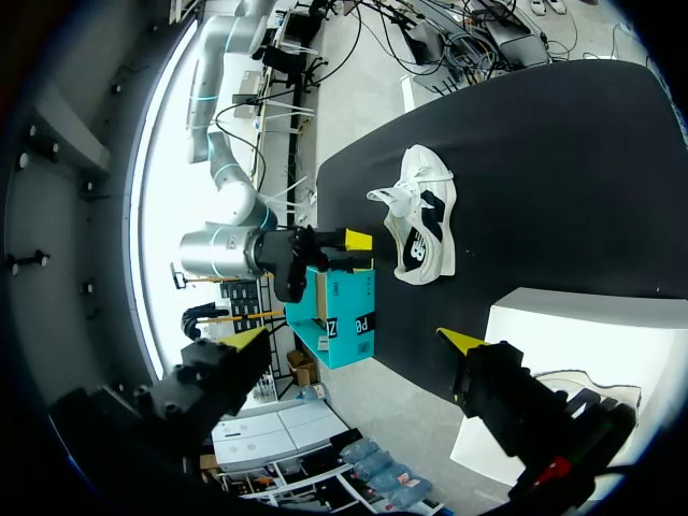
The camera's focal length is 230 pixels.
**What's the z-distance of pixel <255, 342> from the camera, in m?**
0.09

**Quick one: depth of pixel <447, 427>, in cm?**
118

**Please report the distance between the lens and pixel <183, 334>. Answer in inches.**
97

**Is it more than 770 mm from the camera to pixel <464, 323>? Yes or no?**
no

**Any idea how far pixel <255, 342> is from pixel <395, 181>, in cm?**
54

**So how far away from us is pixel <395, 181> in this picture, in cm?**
55

